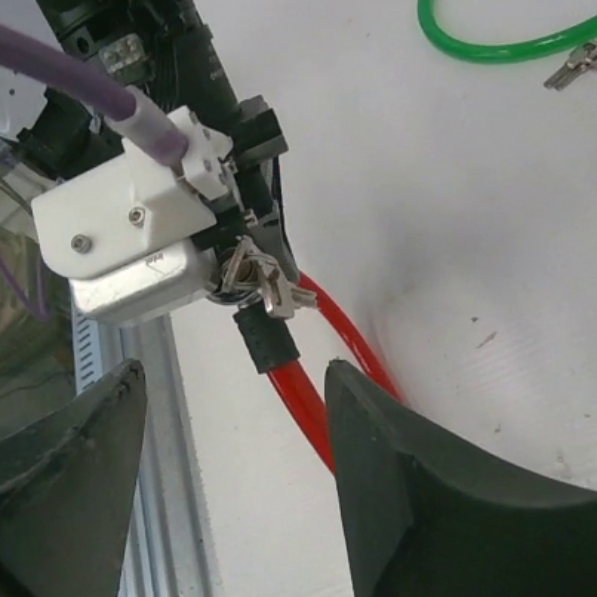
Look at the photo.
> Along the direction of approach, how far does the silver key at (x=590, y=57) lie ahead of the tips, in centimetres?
Close to 29.8 cm.
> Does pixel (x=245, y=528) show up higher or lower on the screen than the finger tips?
Pixel (x=245, y=528) is lower in the photo.
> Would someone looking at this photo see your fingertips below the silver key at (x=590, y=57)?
Yes.
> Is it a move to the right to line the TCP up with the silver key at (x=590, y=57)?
Yes.
